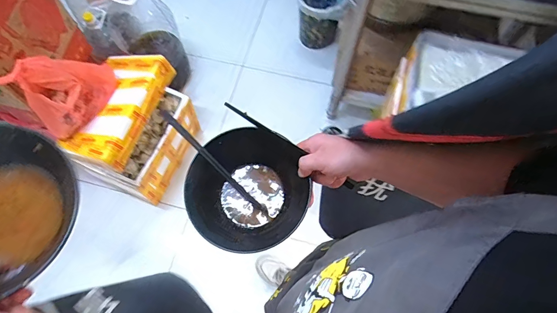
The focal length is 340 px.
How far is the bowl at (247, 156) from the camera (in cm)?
52.0
